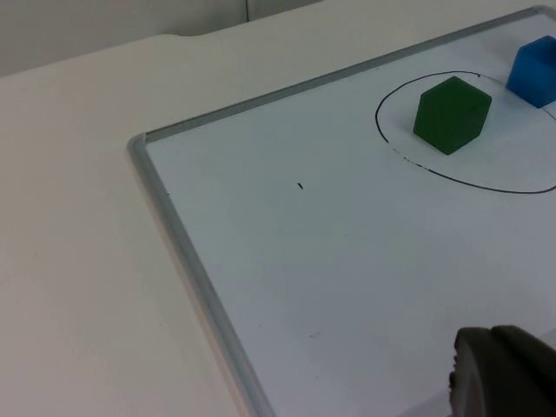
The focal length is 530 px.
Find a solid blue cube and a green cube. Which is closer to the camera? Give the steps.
Solid blue cube: at (532, 82), depth ~ 58.7 cm
Green cube: at (453, 112), depth ~ 51.9 cm
Depths: 51.9 < 58.7
Answer: green cube
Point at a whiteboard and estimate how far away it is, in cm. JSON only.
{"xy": [342, 260], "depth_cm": 46.7}
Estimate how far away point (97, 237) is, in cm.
49.1
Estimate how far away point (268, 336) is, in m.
0.42
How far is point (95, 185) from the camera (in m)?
0.54
